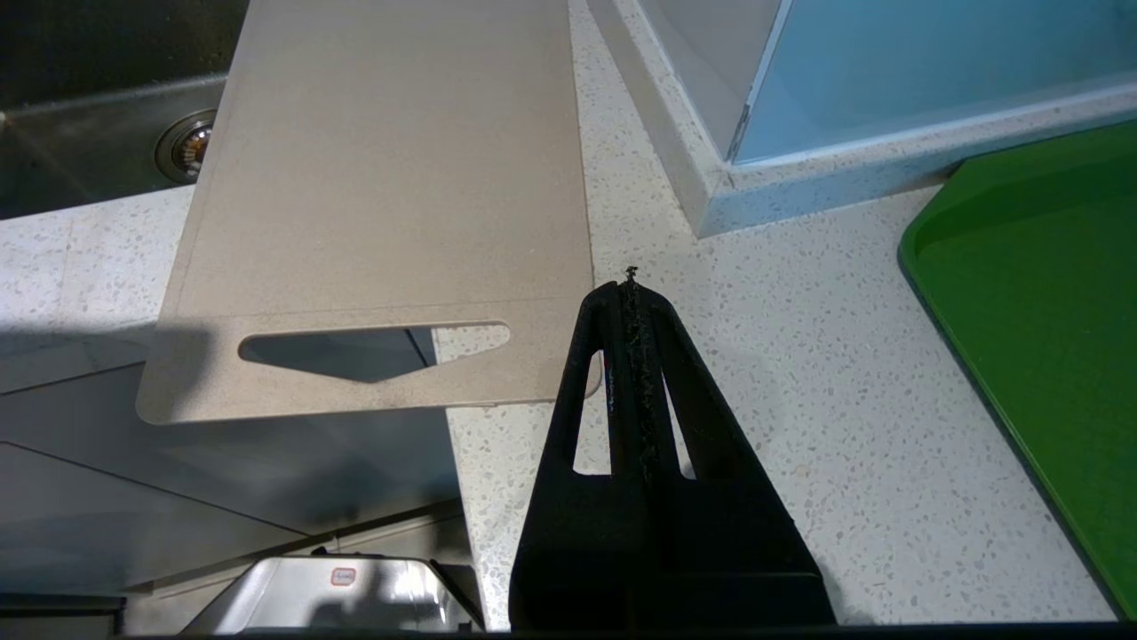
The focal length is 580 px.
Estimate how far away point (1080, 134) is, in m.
0.373
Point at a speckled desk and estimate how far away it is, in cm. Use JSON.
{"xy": [799, 400], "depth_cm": 31.6}
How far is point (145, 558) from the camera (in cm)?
82.4
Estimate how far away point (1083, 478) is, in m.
0.294
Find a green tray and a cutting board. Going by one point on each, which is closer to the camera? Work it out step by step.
Green tray: at (1048, 310), depth: about 34.5 cm
Cutting board: at (391, 177), depth: about 38.2 cm
Comparison: 34.5 < 38.2
Answer: green tray
